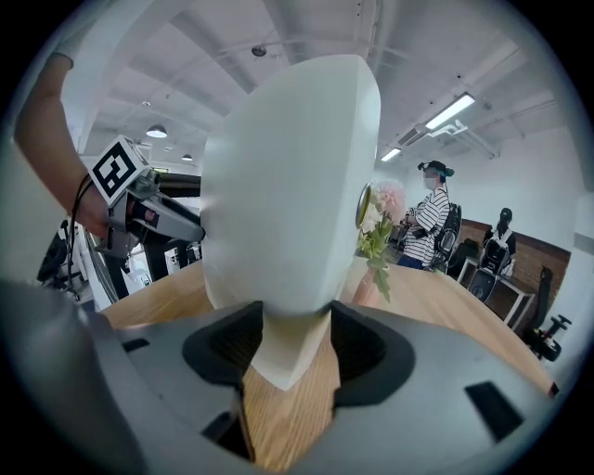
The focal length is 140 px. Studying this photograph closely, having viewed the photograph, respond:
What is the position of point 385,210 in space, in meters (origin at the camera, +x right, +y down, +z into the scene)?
(0.147, -0.041, 0.206)

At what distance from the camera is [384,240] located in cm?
23.2

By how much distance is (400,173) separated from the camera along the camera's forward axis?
4.658m

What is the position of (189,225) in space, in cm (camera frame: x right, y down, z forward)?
(-15.0, -1.3, 16.9)

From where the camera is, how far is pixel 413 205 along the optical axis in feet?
13.435

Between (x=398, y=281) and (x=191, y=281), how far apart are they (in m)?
0.709

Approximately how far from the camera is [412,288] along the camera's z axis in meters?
0.433

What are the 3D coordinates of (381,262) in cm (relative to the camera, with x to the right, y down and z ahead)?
(13.6, 4.3, 20.0)

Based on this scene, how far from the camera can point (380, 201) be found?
196 mm

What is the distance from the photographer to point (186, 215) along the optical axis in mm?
204

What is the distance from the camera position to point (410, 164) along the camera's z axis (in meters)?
4.215

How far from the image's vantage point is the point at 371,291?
267 mm

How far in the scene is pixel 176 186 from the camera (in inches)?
14.22
